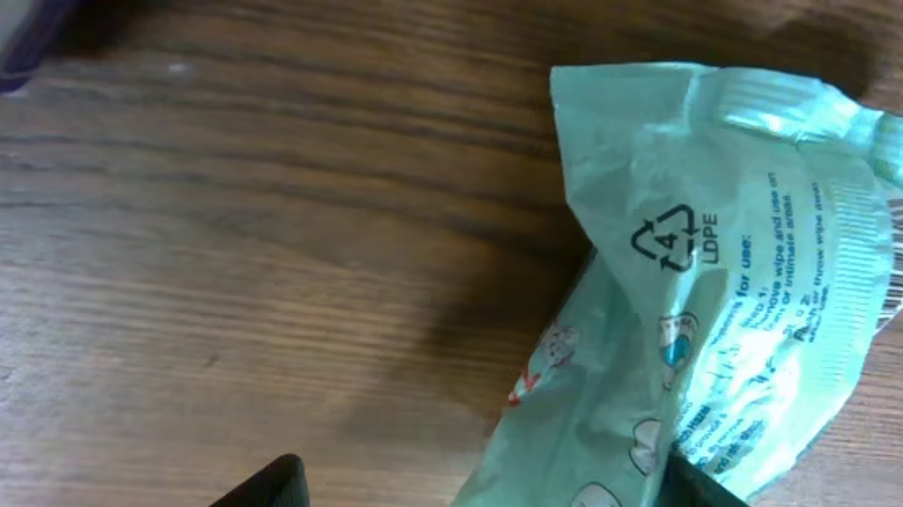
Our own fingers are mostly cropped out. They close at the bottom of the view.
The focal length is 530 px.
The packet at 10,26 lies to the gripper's left.
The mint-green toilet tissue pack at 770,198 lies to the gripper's right.
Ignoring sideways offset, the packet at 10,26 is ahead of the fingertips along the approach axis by 1.2 cm.
